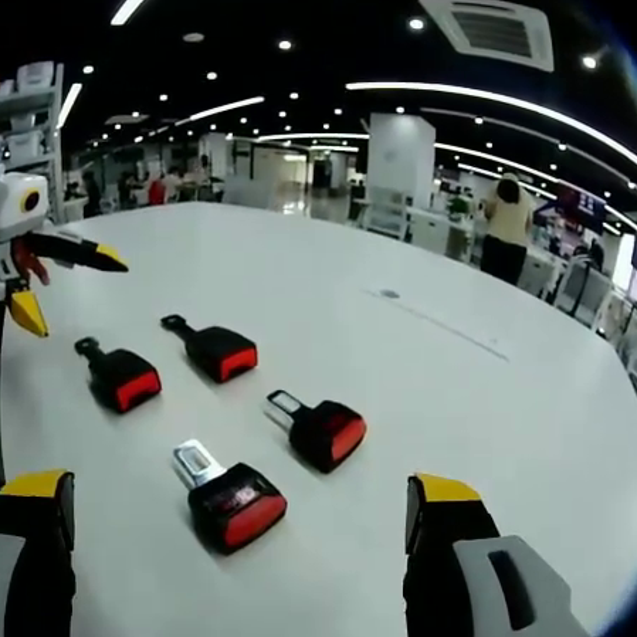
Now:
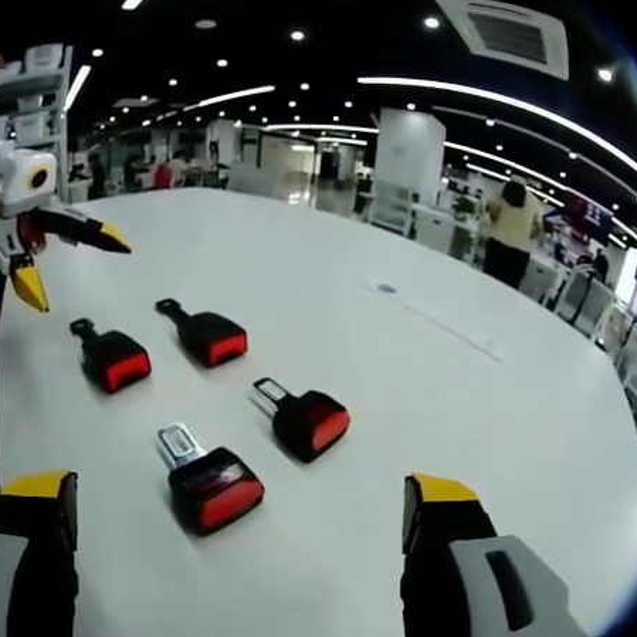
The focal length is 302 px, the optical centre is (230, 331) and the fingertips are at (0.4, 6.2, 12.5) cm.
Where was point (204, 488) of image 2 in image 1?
[226, 507]
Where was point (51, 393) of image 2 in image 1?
[57, 416]
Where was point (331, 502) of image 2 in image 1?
[353, 512]
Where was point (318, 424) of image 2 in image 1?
[335, 434]
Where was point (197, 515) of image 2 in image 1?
[221, 534]
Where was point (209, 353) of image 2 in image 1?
[219, 368]
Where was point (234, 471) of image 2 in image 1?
[256, 487]
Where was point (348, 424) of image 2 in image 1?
[364, 432]
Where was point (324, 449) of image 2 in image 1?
[342, 458]
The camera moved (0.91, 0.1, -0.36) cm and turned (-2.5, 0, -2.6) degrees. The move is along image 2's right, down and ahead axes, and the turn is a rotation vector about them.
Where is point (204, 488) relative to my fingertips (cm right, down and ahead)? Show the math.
Match in image 1: (226, 507)
Lens distortion: too large to triangulate
Depth by eye ≈ 16.4 cm
Right of the camera ≈ -1.6 cm
Down from the camera ≈ 9.5 cm
From the fingertips = (right, down, depth) - fingertips = (-1.6, 9.5, 16.4) - (0.4, 6.2, 12.5) = (-2.0, 3.3, 3.9) cm
Between the fingers? no
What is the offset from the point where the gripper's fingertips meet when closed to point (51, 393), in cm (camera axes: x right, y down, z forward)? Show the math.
Match in image 1: (57, 416)
Lens distortion: too large to triangulate
Depth by eye ≈ 25.8 cm
Right of the camera ≈ -17.9 cm
Down from the camera ≈ 6.2 cm
From the fingertips = (right, down, depth) - fingertips = (-17.9, 6.2, 25.8) - (0.4, 6.2, 12.5) = (-18.3, 0.0, 13.3) cm
Between the fingers? no
